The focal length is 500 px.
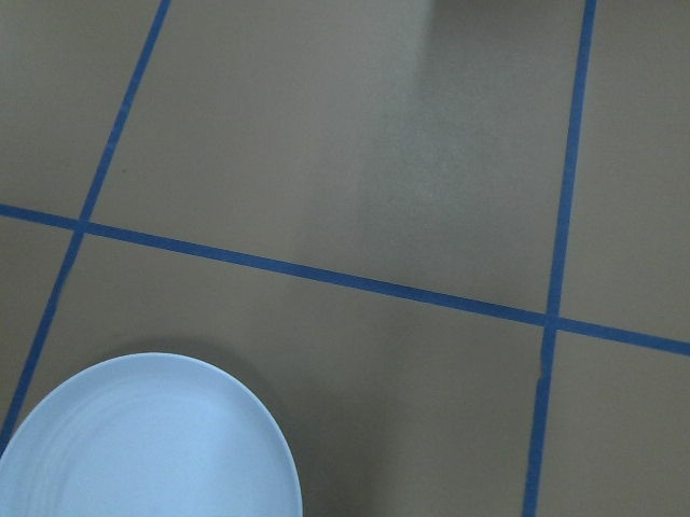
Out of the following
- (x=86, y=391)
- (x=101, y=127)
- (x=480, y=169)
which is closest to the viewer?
(x=86, y=391)

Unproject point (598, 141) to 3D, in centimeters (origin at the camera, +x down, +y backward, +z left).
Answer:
(-10.0, -43.2, -21.9)

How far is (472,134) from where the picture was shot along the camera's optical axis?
440 mm

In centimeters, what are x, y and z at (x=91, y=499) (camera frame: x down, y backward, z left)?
(18.5, -37.7, 19.4)

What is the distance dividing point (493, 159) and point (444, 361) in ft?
0.586

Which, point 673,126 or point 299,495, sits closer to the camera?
point 299,495

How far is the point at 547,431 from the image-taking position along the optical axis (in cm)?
37.6

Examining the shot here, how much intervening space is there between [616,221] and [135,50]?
466 millimetres

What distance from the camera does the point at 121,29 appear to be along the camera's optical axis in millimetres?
489

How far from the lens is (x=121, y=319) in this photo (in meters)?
0.416

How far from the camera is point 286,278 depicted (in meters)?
0.417

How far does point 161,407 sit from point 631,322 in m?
0.376

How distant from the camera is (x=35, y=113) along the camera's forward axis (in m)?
0.470

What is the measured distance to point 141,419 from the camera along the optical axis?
391mm

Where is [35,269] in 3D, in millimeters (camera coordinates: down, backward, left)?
(11, -430, 269)

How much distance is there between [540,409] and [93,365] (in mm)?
342

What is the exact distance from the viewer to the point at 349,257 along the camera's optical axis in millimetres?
418

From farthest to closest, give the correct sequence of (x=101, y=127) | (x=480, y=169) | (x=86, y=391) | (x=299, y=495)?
(x=101, y=127)
(x=480, y=169)
(x=86, y=391)
(x=299, y=495)

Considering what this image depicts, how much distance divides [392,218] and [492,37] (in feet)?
0.659

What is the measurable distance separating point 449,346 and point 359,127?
20.7 cm

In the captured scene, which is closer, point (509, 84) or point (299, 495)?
point (299, 495)

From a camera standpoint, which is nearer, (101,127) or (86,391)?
(86,391)

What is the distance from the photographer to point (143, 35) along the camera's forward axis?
486mm
